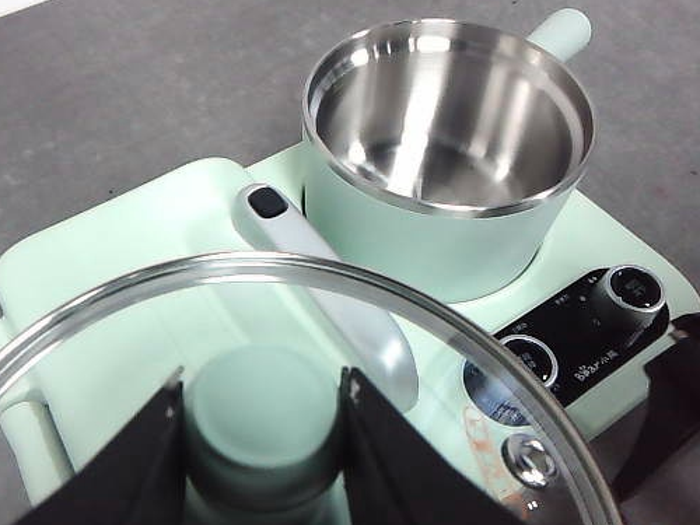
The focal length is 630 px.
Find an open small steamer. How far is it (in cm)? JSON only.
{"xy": [443, 174], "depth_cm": 42.5}
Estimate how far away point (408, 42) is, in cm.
39.2
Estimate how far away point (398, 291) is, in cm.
18.2
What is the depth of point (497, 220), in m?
0.314
